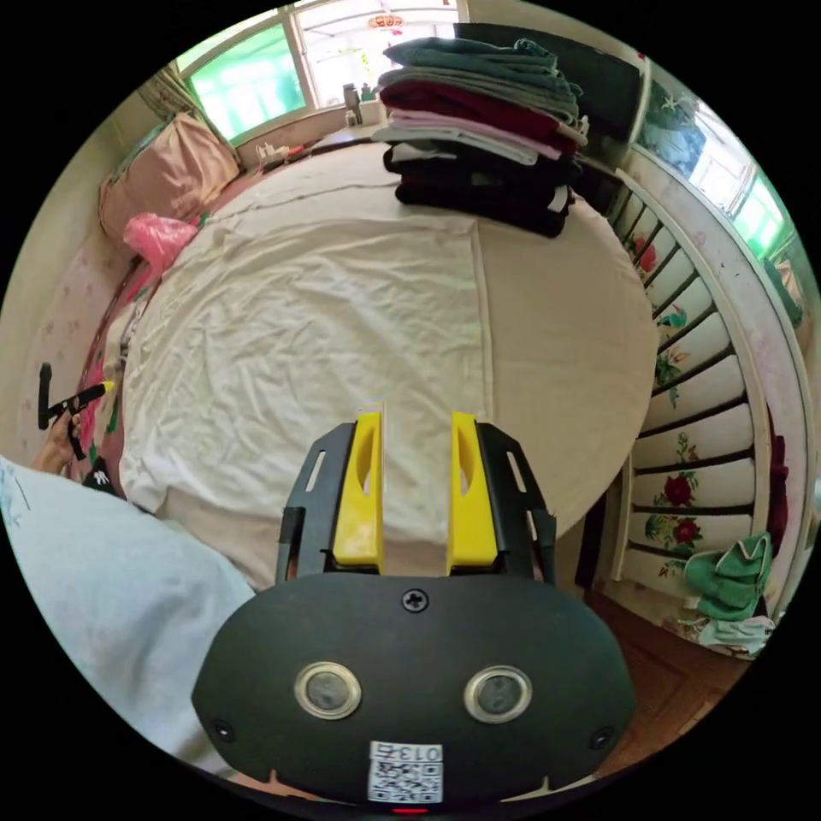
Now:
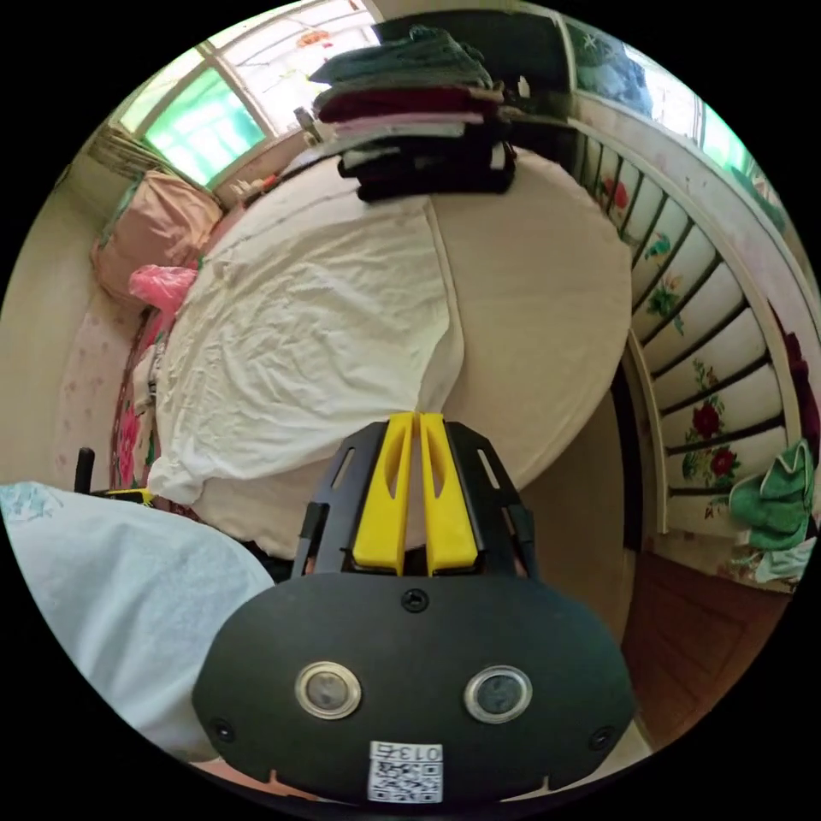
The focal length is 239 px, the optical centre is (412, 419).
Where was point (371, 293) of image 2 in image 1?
[395, 319]
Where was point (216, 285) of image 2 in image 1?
[213, 253]
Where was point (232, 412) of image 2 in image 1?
[204, 417]
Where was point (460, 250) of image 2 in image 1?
[502, 294]
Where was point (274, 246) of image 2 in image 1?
[288, 226]
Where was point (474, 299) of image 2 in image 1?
[510, 359]
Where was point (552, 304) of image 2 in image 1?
[584, 382]
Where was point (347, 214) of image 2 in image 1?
[379, 212]
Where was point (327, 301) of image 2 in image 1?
[340, 314]
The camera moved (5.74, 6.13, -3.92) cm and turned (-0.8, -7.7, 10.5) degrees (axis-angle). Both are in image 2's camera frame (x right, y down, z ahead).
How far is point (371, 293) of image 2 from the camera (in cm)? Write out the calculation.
Same point in image 1: (395, 319)
Lens distortion: too large to triangulate
Depth by eye ≈ 33.8 cm
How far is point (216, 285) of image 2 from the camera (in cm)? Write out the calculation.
Same point in image 1: (213, 253)
Lens distortion: too large to triangulate
Depth by eye ≈ 50.8 cm
